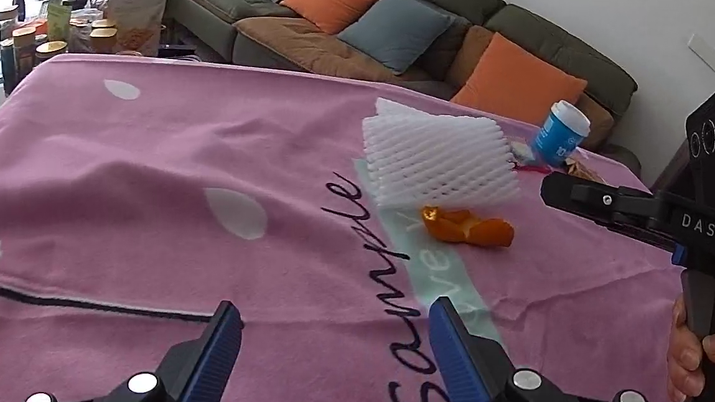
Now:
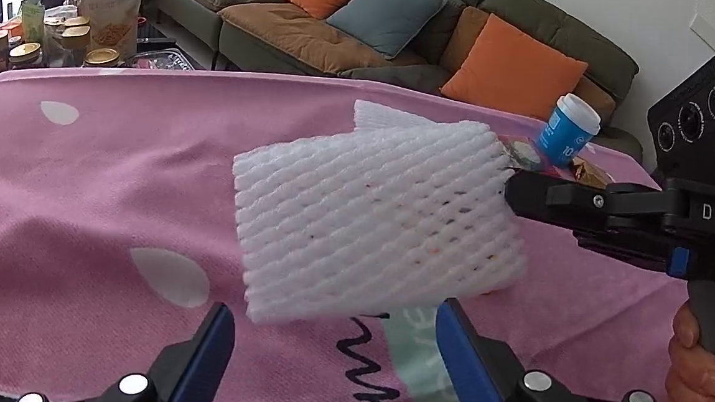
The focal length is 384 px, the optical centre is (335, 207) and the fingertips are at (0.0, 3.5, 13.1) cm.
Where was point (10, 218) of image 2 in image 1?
[96, 160]
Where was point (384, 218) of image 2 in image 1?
[408, 184]
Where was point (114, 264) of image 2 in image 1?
[189, 201]
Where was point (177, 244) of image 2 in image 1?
[244, 189]
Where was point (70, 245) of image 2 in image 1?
[151, 183]
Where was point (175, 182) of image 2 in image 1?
[234, 146]
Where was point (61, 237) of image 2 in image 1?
[143, 176]
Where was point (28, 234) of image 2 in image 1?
[113, 173]
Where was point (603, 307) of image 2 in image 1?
[592, 277]
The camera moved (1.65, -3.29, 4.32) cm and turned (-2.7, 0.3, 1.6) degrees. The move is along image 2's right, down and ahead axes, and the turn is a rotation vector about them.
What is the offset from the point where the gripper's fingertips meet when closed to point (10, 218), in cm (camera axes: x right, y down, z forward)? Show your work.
Same point in image 1: (96, 160)
Lens distortion: too large to triangulate
Depth by eye ~ 12.4 cm
Right of the camera ~ -14.4 cm
Down from the camera ~ 0.5 cm
Offset = (right, down, depth) - fingertips = (-14.4, 0.5, 12.4) - (0.0, 3.5, 13.1) = (-14.4, -3.0, -0.7) cm
Is that point where the fingertips would close? no
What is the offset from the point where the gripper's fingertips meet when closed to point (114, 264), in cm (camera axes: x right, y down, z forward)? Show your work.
Same point in image 1: (189, 201)
Lens distortion: too large to triangulate
Depth by eye ~ 13.7 cm
Right of the camera ~ -9.1 cm
Down from the camera ~ 2.3 cm
Offset = (right, down, depth) - fingertips = (-9.1, 2.3, 13.7) - (0.0, 3.5, 13.1) = (-9.1, -1.2, 0.6) cm
Is that point where the fingertips would close? no
